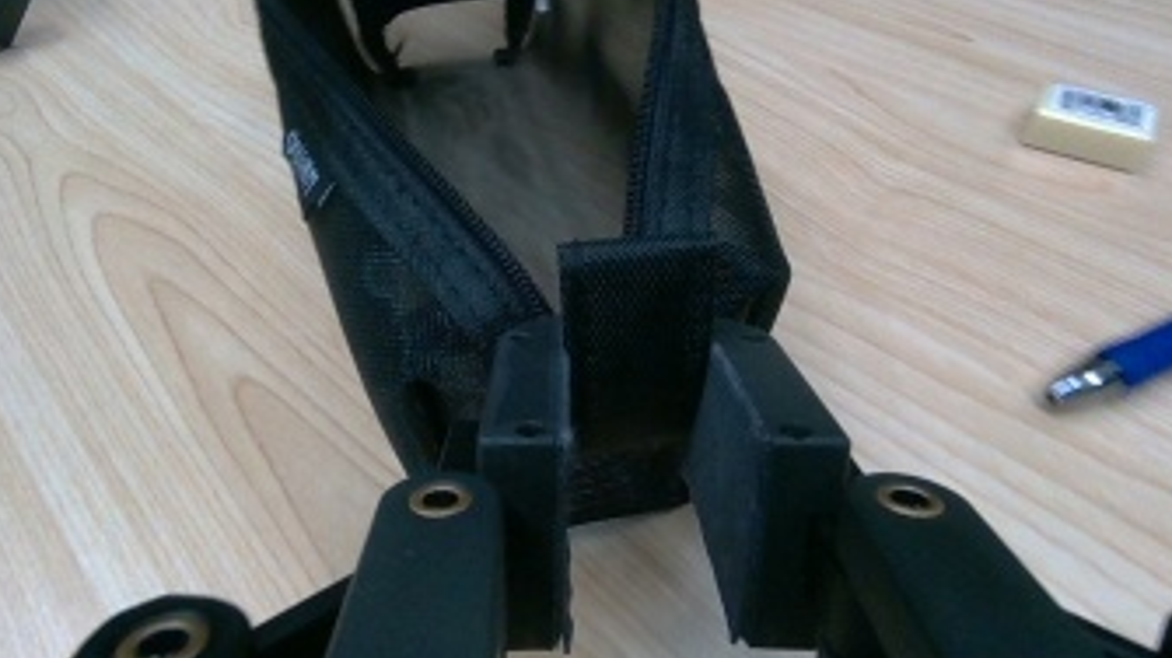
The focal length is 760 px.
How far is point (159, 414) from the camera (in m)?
0.177
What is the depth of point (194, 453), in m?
0.170
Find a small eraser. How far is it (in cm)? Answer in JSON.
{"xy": [1093, 127], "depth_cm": 22.7}
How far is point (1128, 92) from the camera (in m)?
0.262
